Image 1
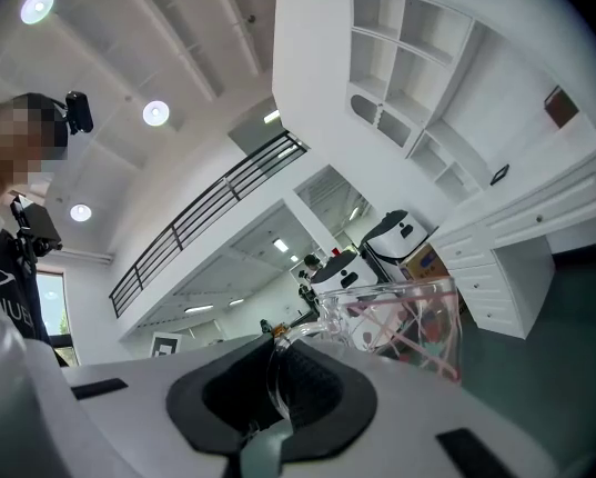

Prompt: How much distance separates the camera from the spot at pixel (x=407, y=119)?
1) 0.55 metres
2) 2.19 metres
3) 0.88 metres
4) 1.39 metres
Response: 3) 0.88 metres

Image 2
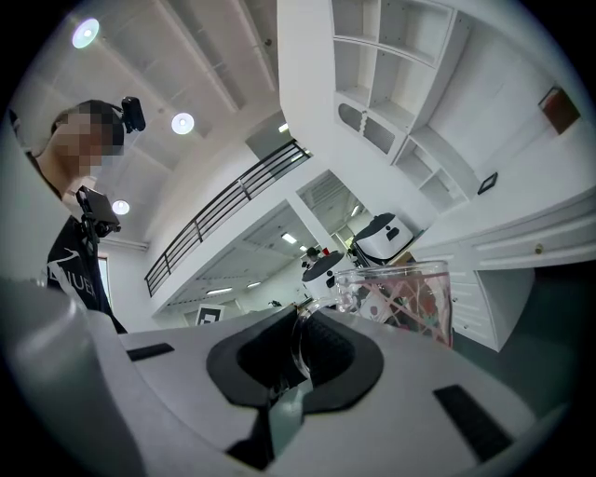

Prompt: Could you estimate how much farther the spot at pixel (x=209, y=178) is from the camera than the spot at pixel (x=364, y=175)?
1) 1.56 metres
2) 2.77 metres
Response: 1) 1.56 metres

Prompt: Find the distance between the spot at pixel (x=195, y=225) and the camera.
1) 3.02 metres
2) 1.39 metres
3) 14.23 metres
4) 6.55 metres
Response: 1) 3.02 metres

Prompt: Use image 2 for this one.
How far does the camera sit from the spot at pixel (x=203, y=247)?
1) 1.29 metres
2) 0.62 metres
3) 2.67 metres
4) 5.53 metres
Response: 3) 2.67 metres

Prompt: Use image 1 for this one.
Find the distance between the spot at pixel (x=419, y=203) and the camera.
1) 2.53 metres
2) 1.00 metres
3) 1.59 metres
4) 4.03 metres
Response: 3) 1.59 metres

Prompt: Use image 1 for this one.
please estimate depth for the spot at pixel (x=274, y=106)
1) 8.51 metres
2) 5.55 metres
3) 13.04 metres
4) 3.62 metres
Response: 4) 3.62 metres

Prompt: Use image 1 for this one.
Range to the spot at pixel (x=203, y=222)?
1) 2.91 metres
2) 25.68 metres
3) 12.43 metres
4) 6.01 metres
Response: 1) 2.91 metres

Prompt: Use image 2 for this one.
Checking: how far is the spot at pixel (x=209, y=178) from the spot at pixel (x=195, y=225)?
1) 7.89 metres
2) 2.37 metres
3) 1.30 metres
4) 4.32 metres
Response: 3) 1.30 metres

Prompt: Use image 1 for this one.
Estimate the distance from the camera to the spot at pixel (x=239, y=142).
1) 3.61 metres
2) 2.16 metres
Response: 1) 3.61 metres

